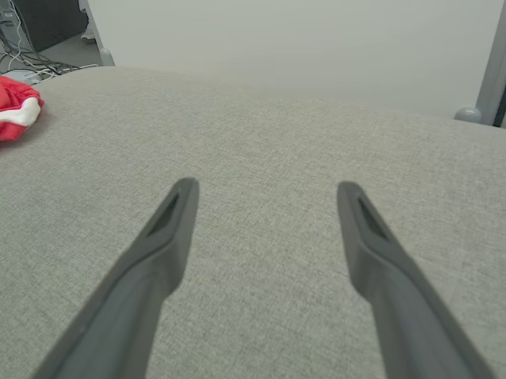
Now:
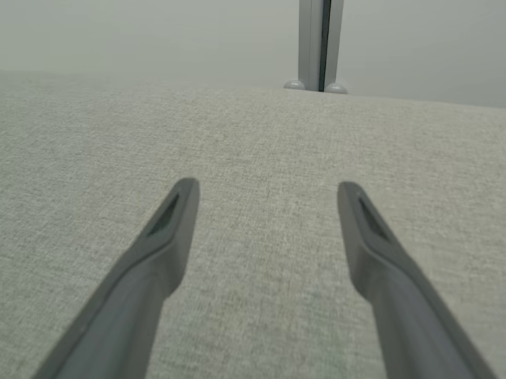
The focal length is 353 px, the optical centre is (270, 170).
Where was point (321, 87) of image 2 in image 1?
[498, 117]
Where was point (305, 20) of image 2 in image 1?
[498, 49]
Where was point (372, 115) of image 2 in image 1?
out of view
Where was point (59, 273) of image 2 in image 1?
hidden
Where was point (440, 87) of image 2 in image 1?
out of view
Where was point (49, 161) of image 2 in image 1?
[333, 187]
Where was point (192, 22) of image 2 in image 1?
[372, 42]
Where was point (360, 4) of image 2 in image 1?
out of view
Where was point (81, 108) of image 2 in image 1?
[328, 134]
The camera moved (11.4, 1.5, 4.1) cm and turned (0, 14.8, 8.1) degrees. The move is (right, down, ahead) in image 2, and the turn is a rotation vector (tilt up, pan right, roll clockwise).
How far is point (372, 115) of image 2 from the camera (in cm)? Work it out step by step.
Match in image 1: out of view, so can't triangulate
Depth ≈ 26.5 cm
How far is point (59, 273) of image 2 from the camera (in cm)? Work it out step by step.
Match in image 1: hidden, so can't triangulate
Depth ≈ 14.5 cm
